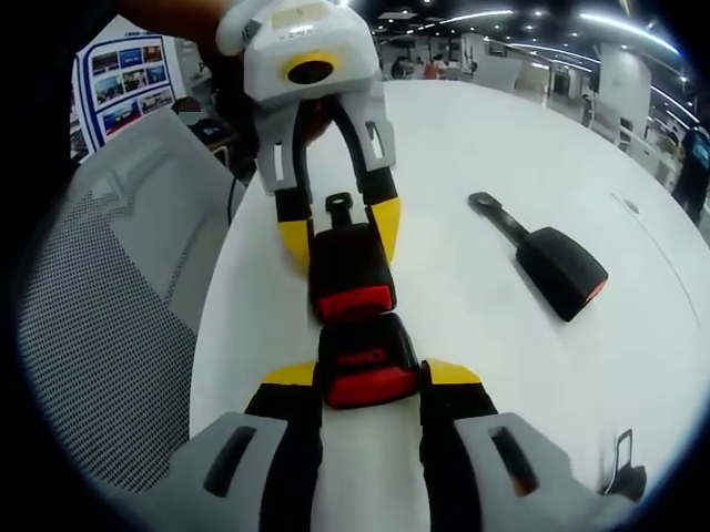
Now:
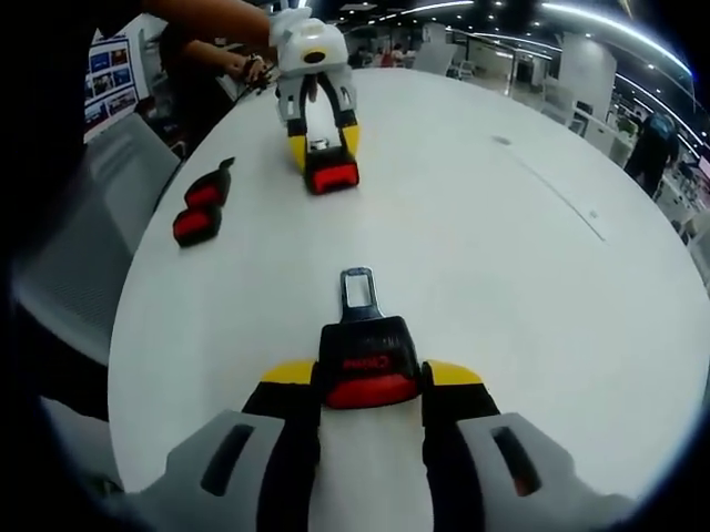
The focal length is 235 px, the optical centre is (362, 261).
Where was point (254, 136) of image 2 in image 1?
hidden
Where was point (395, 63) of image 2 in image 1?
[438, 75]
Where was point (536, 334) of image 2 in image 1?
out of view
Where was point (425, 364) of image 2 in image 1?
on the gripper
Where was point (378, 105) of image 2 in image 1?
[499, 137]
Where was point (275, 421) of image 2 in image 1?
on the gripper
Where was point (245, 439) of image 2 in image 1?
on the gripper
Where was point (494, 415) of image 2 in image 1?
on the gripper
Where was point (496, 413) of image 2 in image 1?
on the gripper
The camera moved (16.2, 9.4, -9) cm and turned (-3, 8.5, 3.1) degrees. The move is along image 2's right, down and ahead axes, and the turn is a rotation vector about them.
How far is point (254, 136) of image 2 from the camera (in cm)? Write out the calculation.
Same point in image 1: hidden, so can't triangulate
Depth by eye ≈ 40.1 cm
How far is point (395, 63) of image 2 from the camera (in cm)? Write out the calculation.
Same point in image 1: (438, 75)
Lens distortion: too large to triangulate
Depth by eye ≈ 344.8 cm
